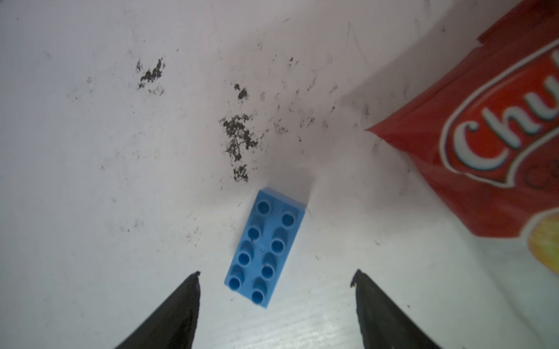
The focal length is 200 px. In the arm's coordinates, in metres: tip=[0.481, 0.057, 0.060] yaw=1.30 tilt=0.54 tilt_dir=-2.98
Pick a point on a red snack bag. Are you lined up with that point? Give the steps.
Red snack bag: pixel (484, 157)
Spot straight below the gripper: (286, 260)
Error right in the image ≈ 0.084 m
Error up in the image ≈ 0.055 m
Image right, in the arm's axes = (cos(yaw), sin(yaw)) = (cos(1.30), sin(1.30)) = (0.267, 0.964)
Image up, in the arm's axes = (-sin(yaw), cos(yaw)) = (-0.964, 0.267)
Move = error right × image right + error up × image up = 0.084 × (0.267, 0.964) + 0.055 × (-0.964, 0.267) = (-0.031, 0.096) m
New position = tip + move = (0.481, 0.057) + (-0.031, 0.096) = (0.450, 0.153) m
Length of the move = √((-0.031)² + 0.096²) = 0.101 m
Lined up (within 0.02 m)? 0.101 ≥ 0.02, so no
